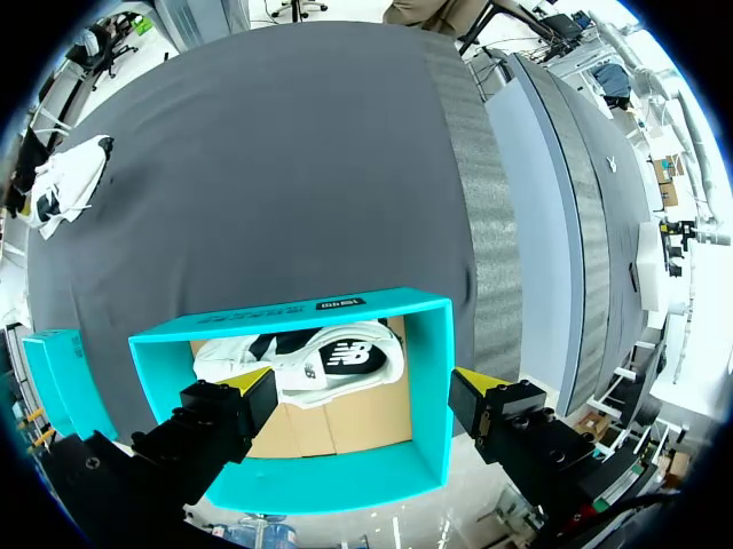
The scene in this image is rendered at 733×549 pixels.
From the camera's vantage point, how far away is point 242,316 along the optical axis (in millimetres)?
266

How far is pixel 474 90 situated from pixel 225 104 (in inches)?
20.69

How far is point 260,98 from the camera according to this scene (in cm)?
31.0

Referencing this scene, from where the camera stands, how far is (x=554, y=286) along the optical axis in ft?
1.950

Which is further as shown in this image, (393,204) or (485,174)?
(485,174)

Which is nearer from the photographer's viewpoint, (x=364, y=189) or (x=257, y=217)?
(x=257, y=217)

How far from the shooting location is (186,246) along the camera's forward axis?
0.305 metres

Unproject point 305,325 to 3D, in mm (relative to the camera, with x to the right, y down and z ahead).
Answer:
(-53, 40, 210)

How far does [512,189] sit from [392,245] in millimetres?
648

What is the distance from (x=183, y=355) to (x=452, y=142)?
58.6 cm

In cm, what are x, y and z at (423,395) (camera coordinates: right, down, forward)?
(8.5, 16.6, 31.6)

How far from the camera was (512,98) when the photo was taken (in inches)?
21.33

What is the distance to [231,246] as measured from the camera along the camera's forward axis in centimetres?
32.0

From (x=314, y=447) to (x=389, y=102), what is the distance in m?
0.636

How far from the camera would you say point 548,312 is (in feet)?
2.067

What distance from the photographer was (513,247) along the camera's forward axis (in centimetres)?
40.8
